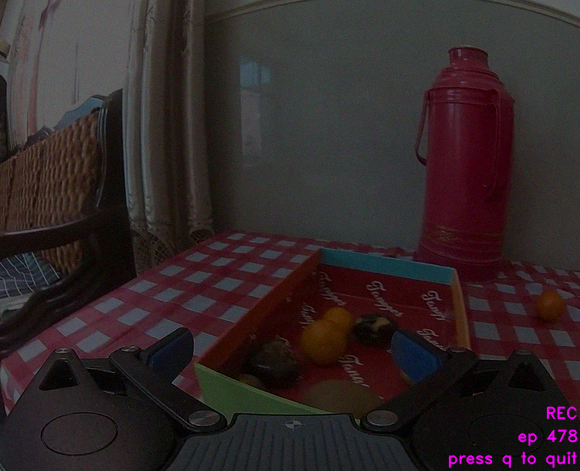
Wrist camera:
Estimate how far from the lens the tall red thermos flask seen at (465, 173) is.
Approx. 0.335 metres.
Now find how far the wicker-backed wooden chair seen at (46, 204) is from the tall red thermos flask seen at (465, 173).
Approx. 1.053 metres.
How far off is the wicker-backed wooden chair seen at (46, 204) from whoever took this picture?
Approx. 0.718 metres.
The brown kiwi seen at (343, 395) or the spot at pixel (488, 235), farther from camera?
The spot at pixel (488, 235).
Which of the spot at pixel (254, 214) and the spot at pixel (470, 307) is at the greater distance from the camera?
The spot at pixel (254, 214).
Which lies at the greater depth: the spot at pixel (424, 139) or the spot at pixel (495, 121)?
The spot at pixel (424, 139).
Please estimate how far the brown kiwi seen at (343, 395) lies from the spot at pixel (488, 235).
Approx. 0.320 metres.
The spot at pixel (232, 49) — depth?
Approx. 0.559 metres.
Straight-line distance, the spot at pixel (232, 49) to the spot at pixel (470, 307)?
Approx. 0.643 metres.
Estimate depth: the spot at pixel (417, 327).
Approx. 0.270 metres.
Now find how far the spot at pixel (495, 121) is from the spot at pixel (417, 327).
Approx. 0.267 metres.
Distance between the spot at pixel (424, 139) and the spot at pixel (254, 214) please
Approx. 0.368 metres.
